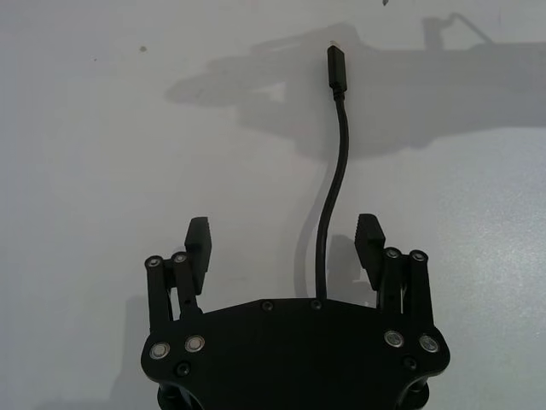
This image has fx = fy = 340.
Is the point at (494, 33) or the point at (331, 360) the nearer one? Answer: The point at (331, 360).
Is the point at (448, 299) or the point at (347, 367) the nearer one? Answer: The point at (347, 367).
Is the point at (130, 266) or the point at (301, 373) the nearer one? Answer: The point at (301, 373).
the depth at the point at (200, 153)? Answer in meters. Answer: 0.212 metres.
So how far is the point at (347, 367) from the point at (200, 153)? Answer in meters. Answer: 0.157 metres.
